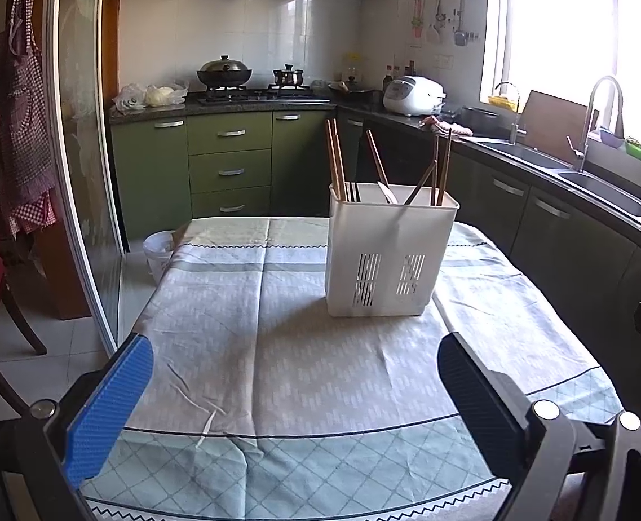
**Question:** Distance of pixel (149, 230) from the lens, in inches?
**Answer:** 70.9 in

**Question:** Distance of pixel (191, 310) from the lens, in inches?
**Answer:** 16.6 in

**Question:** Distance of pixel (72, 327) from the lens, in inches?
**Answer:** 48.7 in

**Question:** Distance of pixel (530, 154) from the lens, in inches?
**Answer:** 50.0 in

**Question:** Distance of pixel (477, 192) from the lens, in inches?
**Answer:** 45.2 in

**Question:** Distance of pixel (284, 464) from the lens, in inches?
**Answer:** 10.3 in

